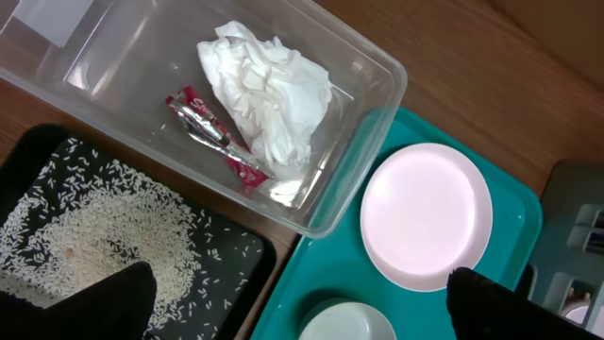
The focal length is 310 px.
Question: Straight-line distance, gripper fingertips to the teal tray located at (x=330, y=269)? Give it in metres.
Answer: 0.297

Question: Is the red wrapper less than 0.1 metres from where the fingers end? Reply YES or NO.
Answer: NO

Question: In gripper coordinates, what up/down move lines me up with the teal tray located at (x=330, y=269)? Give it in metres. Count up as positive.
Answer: -0.203

